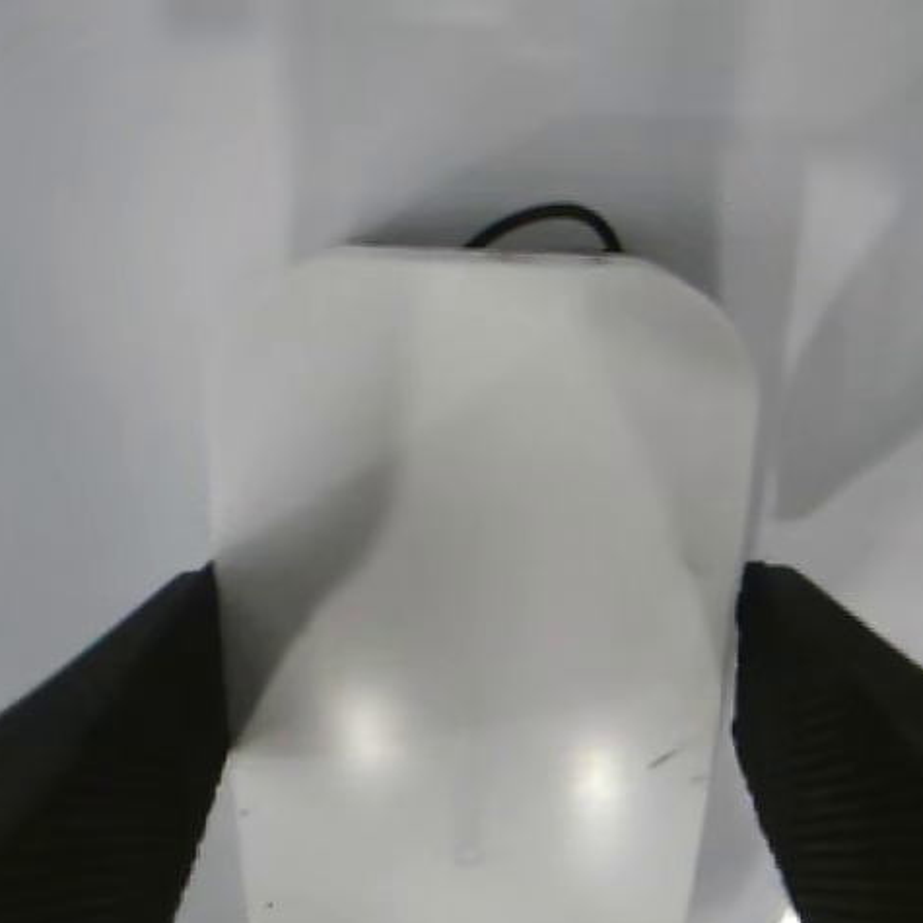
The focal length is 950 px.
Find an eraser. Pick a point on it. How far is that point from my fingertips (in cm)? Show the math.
Where the fingertips would meet: pixel (481, 631), depth ≈ 12.1 cm
Eraser: pixel (486, 581), depth ≈ 11.0 cm
Forward = object depth - fingertip depth = 11.0 - 12.1 = -1.1 cm
Right of the fingertips ≈ 0.1 cm
Down from the fingertips ≈ -0.8 cm
Distance = √(forward² + right² + down²) = √((-1.1)² + 0.1² + (-0.8)²) = 1.4 cm
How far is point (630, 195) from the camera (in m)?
0.129
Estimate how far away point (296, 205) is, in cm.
13.2
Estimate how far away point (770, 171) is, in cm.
12.7
